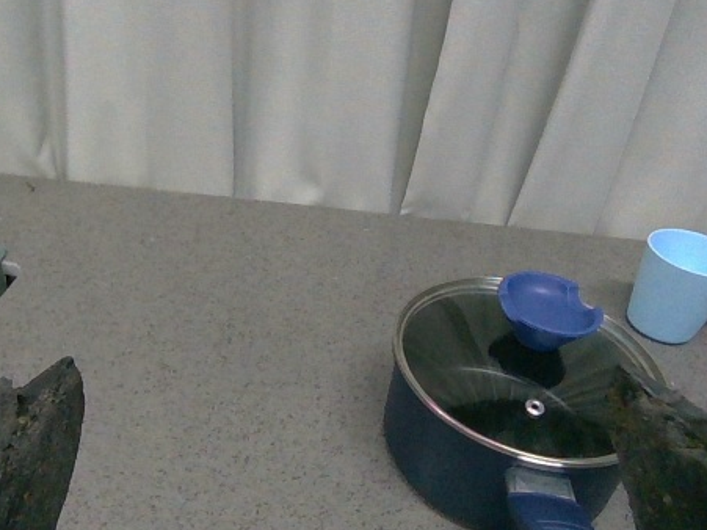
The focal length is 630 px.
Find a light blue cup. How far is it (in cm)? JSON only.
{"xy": [687, 273], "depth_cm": 51.4}
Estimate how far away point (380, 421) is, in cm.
46.4
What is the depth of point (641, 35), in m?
0.583
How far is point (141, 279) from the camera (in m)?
0.595
